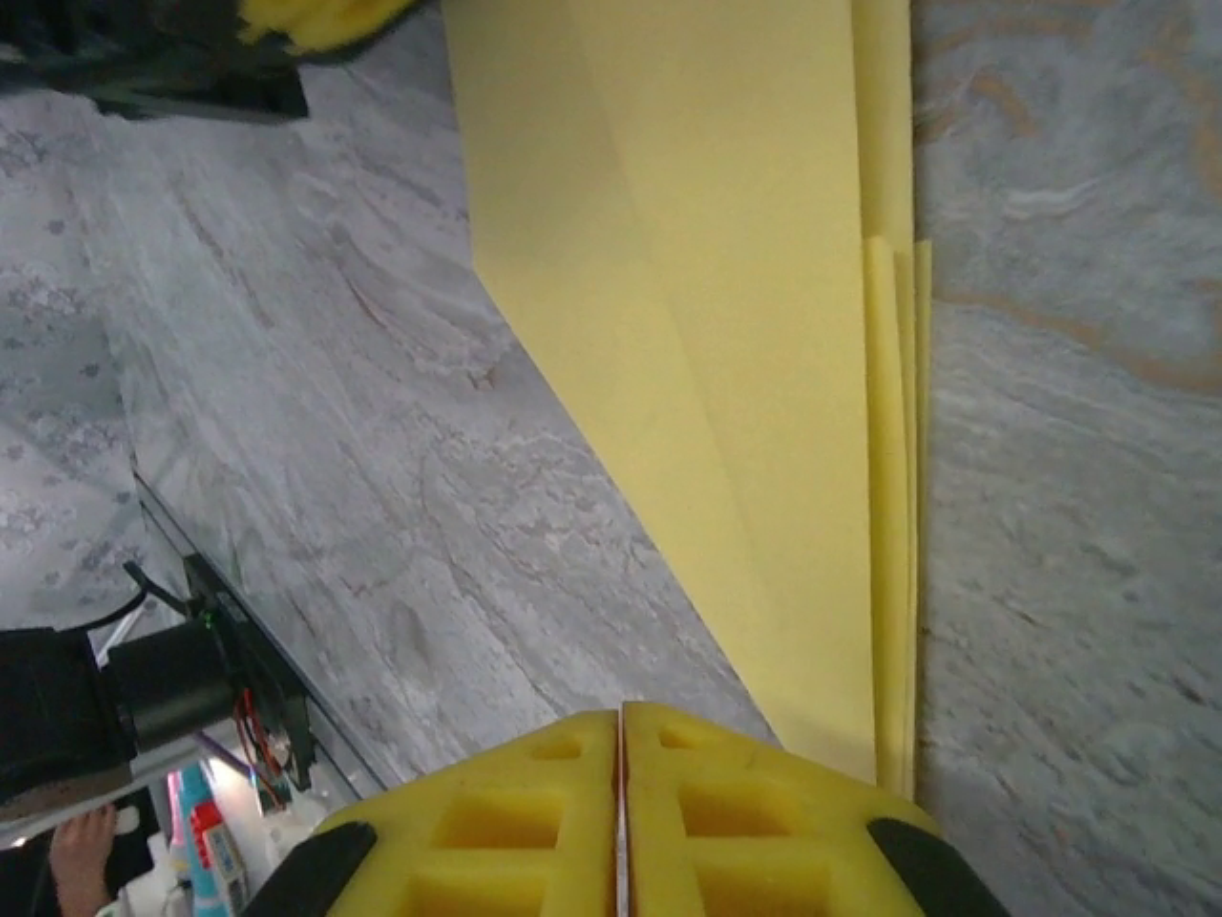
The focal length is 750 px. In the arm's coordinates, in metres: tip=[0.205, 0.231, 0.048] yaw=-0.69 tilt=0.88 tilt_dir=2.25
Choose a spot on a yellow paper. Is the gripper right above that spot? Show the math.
Yellow paper: at (659, 148)
Going straight down, the gripper lands at: (787, 649)
Error right in the picture ≈ -0.026 m
Error up in the picture ≈ 0.073 m
Picture right, in the arm's axes = (cos(yaw), sin(yaw)) = (cos(-0.69), sin(-0.69)) = (0.771, -0.637)
Picture up, in the arm's axes = (-sin(yaw), cos(yaw)) = (0.637, 0.771)
Move = error right × picture right + error up × picture up = -0.026 × (0.771, -0.637) + 0.073 × (0.637, 0.771) = (0.026, 0.073) m
Target = tip + move = (0.205, 0.231) + (0.026, 0.073) = (0.231, 0.304) m
Distance to move = √(0.026² + 0.073²) = 0.077 m
Lined up (within 0.02 m)? 0.077 ≥ 0.02, so no
